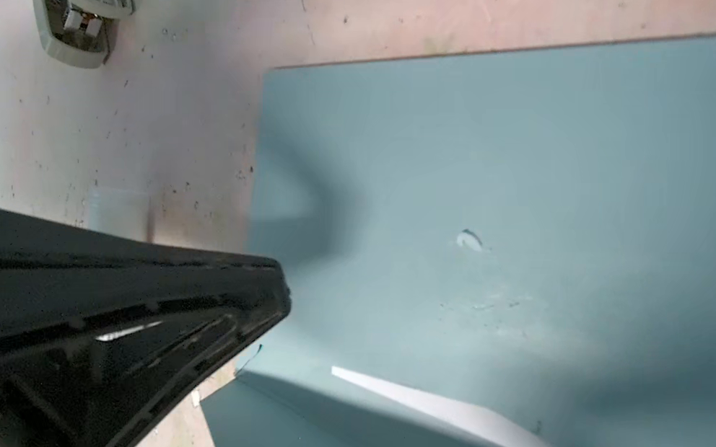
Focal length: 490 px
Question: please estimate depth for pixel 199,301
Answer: Around 11.9 cm

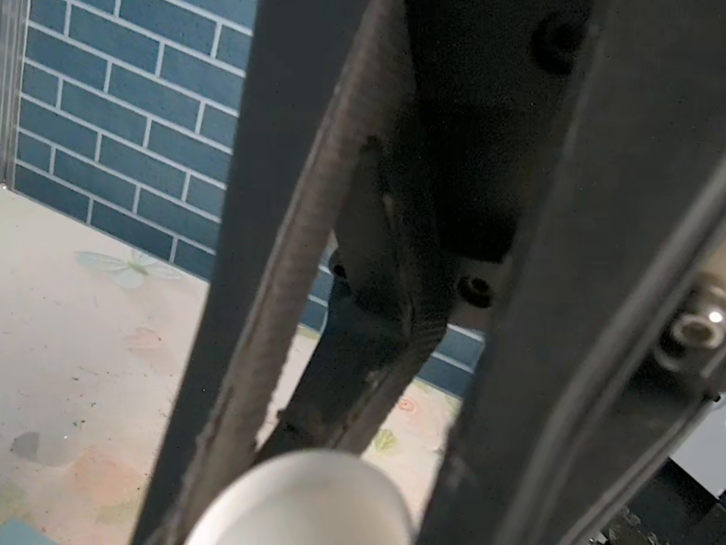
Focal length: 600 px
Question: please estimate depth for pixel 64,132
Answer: Around 73.6 cm

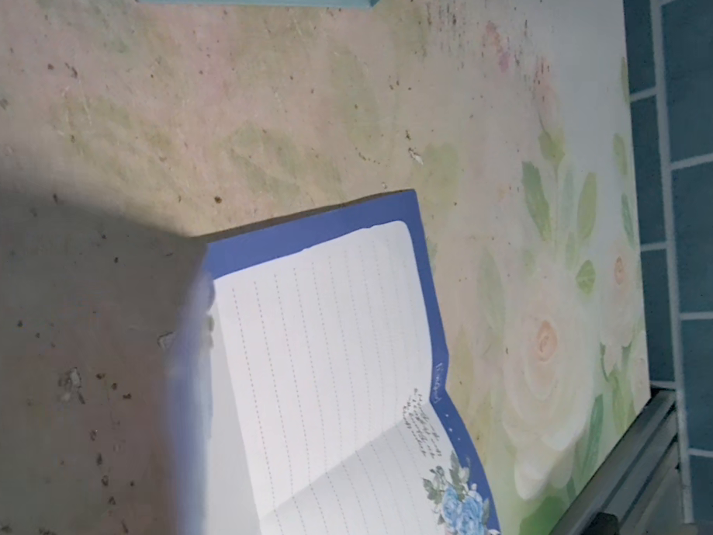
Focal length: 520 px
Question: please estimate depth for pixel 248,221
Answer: Around 17.2 cm

